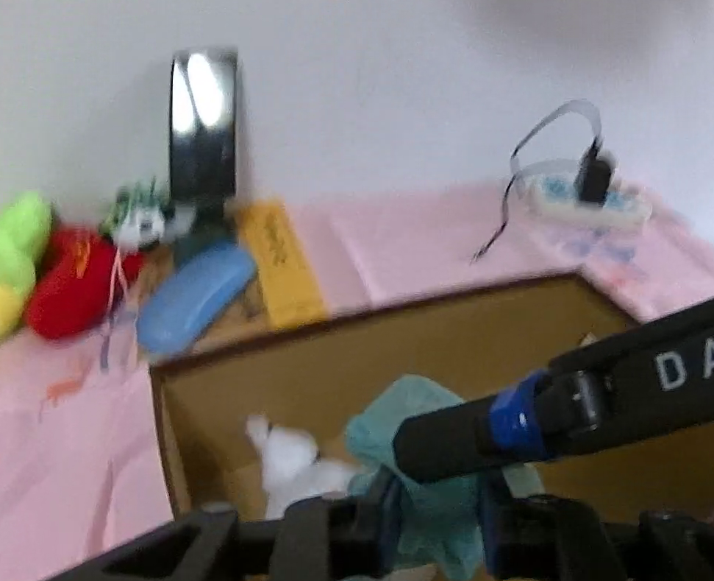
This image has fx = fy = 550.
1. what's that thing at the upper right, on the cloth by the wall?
It's a white power strip with a black plug and cable in it.
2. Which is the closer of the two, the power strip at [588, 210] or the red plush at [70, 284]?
The red plush.
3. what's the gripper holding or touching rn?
It looks to be at a soft teal item and a black cylindrical part with a blue band, though the blur makes it hard to tell if it's gripping either.
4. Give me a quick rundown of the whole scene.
An open brown box sits on a pink cloth against a pale wall, with white and teal soft items inside it. Behind and to the left are colorful items including a green and yellow one, a red one, a blue rounded one and a shiny dark upright panel. A black arm-like part with a blue band reaches in from the right, and the dark gripper is along the bottom edge.
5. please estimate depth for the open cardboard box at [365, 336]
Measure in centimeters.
35.9 cm.
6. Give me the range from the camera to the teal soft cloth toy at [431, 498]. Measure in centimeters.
13.8 cm.
